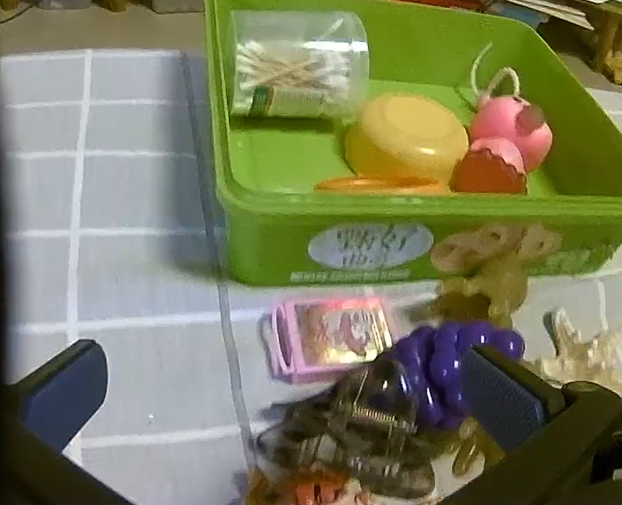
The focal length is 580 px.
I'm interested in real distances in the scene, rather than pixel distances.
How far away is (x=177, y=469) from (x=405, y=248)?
142mm

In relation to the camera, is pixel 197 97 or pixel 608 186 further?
pixel 197 97

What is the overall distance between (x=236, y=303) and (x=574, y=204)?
0.17m

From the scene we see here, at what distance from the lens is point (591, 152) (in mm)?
347

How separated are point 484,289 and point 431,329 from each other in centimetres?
4.7

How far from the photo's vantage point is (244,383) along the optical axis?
0.807 ft

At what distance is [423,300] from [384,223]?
0.210 ft

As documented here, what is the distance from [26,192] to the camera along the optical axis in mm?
287

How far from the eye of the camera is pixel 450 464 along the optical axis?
236mm

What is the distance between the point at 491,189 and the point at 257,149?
13.9 cm

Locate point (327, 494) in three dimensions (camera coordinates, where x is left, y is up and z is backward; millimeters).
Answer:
(-7, -89, -201)

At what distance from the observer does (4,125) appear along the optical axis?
314 millimetres

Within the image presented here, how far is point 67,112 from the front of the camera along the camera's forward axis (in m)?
0.34

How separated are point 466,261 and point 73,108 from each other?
0.832 ft

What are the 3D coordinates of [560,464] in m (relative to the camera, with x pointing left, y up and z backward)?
(-0.036, -0.031, -0.075)

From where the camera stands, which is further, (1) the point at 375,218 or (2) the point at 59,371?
(1) the point at 375,218

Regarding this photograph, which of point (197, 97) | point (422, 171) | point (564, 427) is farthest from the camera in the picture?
point (197, 97)

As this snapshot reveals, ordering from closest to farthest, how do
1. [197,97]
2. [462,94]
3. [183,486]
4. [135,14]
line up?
[183,486], [197,97], [462,94], [135,14]

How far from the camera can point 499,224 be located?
27.2 centimetres

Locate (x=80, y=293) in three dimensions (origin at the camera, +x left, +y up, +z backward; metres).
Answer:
(0.107, -0.020, -0.257)

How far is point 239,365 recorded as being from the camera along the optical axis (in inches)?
9.88

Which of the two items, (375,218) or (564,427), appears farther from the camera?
(375,218)

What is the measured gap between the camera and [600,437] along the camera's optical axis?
0.273ft
